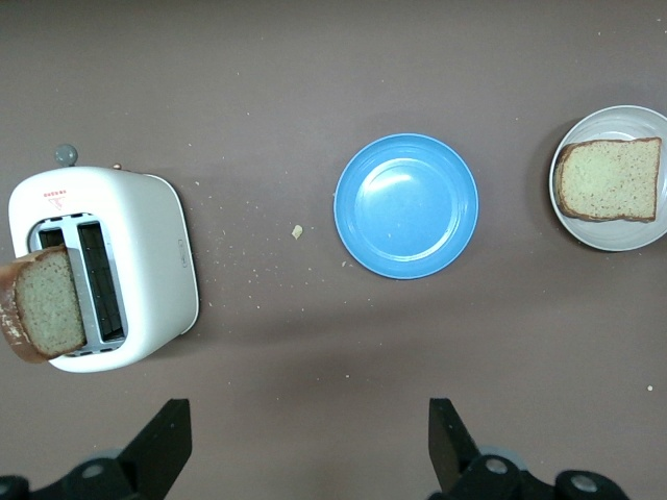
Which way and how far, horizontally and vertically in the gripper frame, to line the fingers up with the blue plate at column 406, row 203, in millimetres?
right: 108 mm, up: 98 mm
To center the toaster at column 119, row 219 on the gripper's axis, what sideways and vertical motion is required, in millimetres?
left: 218 mm, up: 76 mm
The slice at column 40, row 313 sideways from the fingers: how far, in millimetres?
left: 273 mm
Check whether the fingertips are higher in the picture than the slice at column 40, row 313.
no
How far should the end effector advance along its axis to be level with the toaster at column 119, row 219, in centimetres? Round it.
26 cm
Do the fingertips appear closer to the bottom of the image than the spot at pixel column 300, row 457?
no
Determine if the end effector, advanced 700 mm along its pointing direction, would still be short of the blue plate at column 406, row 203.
no
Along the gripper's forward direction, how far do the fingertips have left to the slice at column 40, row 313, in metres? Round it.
0.22 m
